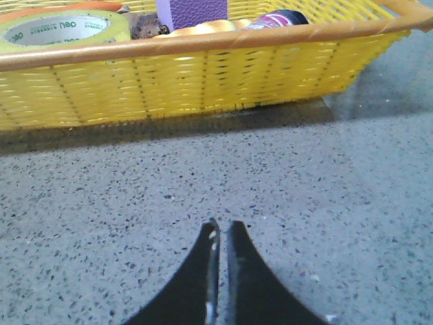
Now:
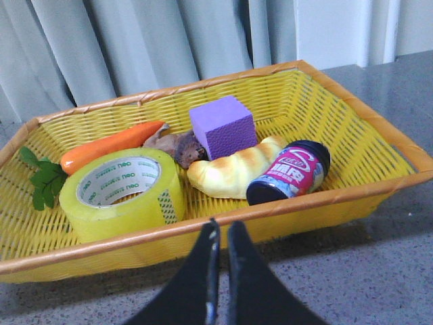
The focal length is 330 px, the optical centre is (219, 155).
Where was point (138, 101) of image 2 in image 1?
out of view
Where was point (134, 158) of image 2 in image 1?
[80, 17]
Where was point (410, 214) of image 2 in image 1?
[388, 100]
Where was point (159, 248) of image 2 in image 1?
[94, 85]
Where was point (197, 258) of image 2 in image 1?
on the gripper
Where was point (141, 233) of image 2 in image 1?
[68, 49]
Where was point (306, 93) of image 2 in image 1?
out of view
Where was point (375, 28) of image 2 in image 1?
out of view
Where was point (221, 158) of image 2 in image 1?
[185, 28]
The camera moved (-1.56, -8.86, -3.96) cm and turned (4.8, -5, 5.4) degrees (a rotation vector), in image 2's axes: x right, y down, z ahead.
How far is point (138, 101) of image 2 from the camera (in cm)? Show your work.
Match in image 1: out of view, so can't triangulate
Estimated depth ≈ 46.4 cm
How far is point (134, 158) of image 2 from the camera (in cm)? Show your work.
Match in image 1: (80, 17)
Lens distortion: small
Without the rotation = (80, 17) rotated by (-4.8, 5, -5.4) degrees = (106, 64)
Shift in y = 64 − 158 = -94 px
Pixels from centre = 64 − 155 = -91 px
Depth = (focal length × move down − pixels from centre × move ahead) / shift = (330 × (-8.86) − (-91) × (-3.96)) / (-94) = (-2923.8 − 360.36) / (-94) = -3284.16 / (-94) = 34.9 cm
